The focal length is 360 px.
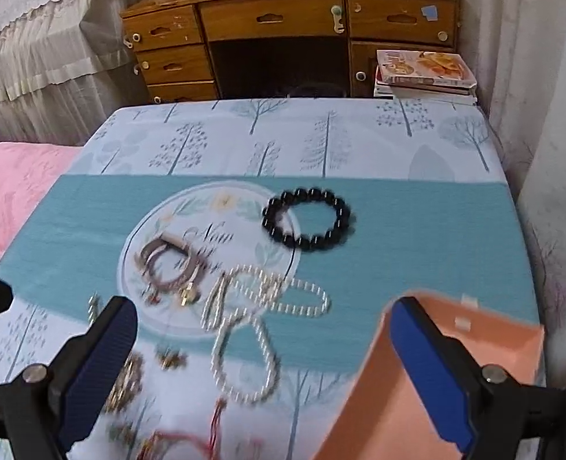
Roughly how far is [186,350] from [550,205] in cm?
47.9

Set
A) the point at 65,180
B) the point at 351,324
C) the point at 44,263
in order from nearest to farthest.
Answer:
1. the point at 351,324
2. the point at 44,263
3. the point at 65,180

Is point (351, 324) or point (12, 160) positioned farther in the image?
point (12, 160)

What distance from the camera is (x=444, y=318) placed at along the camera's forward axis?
265 mm

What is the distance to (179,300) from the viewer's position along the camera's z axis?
0.335 m

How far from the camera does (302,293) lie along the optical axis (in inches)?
12.77

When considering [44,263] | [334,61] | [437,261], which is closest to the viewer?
[437,261]

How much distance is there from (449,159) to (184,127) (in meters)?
0.399

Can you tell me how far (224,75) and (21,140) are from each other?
1.290 m

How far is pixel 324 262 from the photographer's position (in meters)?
0.343

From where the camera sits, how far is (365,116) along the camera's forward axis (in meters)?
0.490

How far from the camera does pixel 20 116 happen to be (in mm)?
1423

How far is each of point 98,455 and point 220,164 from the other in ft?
1.234

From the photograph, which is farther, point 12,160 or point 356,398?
point 12,160

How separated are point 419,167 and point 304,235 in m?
0.173

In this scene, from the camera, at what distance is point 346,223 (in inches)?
14.29

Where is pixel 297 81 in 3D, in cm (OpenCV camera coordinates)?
(5.9, -56.8, 127.5)

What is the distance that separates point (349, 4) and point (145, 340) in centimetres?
101.3

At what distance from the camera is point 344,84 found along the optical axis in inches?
47.97

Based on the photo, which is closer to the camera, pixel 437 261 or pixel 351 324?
pixel 351 324

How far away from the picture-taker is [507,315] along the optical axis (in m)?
0.273

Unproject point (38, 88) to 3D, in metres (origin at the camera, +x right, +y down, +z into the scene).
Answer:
(-1.139, -0.641, 1.266)

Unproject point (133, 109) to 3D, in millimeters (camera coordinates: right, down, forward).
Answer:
(-287, -231, 612)
